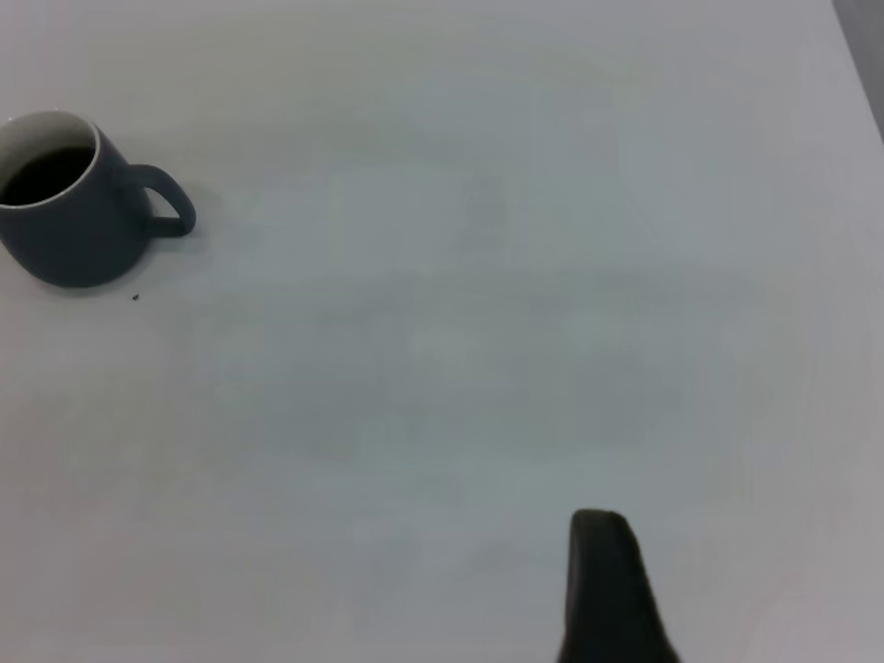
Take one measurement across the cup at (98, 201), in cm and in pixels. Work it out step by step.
True size ≈ 9.9 cm
Endpoints: (98, 127), (98, 283)
Size in the image = 283 − 127 = 156 px
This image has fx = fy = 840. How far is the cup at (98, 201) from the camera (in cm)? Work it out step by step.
Distance from the camera = focal length × true size ÷ size in the image = 840 × 9.9 ÷ 156 = 53.3 cm
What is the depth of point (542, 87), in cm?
61.5
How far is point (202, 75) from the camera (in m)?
0.631
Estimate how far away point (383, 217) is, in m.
0.567
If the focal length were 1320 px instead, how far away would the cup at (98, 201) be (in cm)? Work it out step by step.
Distance from the camera = focal length × true size ÷ size in the image = 1320 × 9.9 ÷ 156 = 83.8 cm
